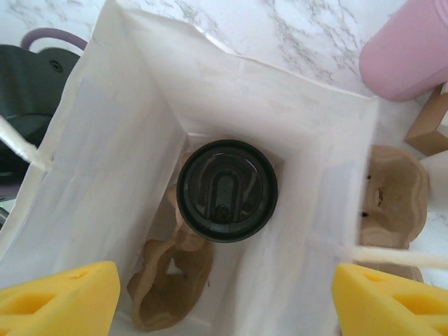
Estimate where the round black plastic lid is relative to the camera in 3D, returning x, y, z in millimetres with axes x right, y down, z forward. (3, 16, 219)
